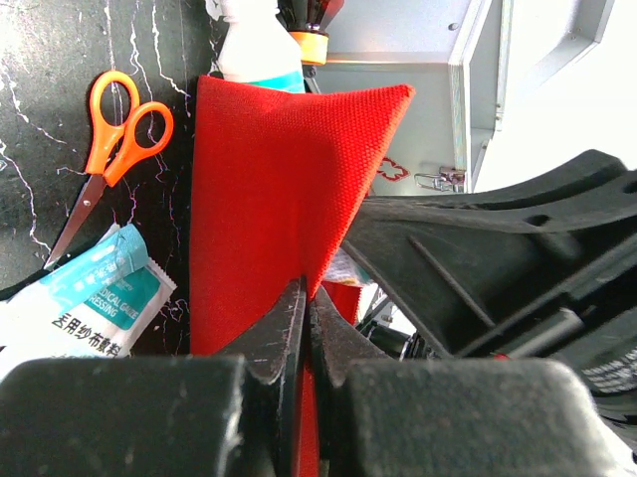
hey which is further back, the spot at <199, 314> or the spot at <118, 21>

My answer is the spot at <199, 314>.

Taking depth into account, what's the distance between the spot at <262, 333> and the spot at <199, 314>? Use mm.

I'd say 118 millimetres.

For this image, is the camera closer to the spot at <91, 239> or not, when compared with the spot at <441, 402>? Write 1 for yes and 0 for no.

0

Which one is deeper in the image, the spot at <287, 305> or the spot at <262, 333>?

Farther: the spot at <287, 305>

